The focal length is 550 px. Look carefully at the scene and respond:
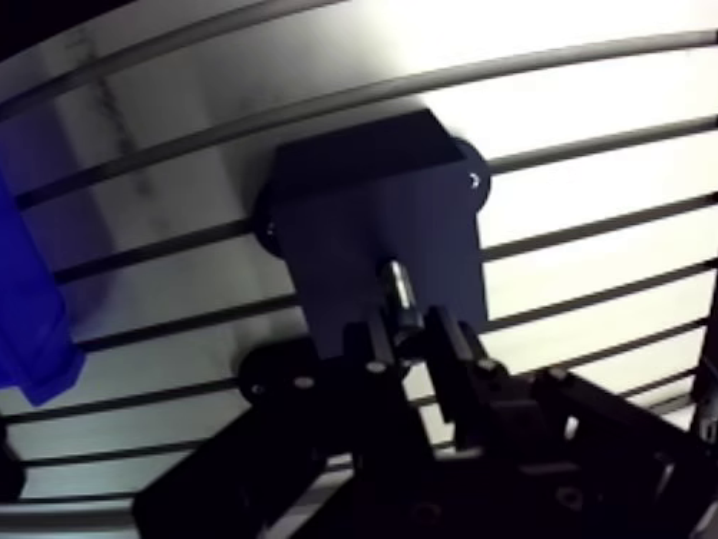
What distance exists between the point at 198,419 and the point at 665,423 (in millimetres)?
299

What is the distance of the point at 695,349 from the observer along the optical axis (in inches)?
13.95

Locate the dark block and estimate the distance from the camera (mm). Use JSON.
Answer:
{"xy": [350, 187], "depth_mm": 194}

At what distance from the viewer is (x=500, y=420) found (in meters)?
0.109

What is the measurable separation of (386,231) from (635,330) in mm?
229

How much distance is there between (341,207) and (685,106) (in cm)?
21.0

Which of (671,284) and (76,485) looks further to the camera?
(76,485)

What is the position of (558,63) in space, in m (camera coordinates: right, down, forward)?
(0.100, -0.101, 0.247)

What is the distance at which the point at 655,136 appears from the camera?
0.270m

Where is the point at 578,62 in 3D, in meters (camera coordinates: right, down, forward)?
(0.111, -0.102, 0.244)

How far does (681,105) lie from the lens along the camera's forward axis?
0.842 ft

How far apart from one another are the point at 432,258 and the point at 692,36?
20.3cm

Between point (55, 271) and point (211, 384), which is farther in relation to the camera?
point (211, 384)

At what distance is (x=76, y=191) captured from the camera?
25.4cm

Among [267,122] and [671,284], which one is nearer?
[267,122]

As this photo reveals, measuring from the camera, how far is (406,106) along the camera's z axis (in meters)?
0.249

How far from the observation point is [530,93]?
0.250 m

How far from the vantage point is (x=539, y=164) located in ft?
0.893
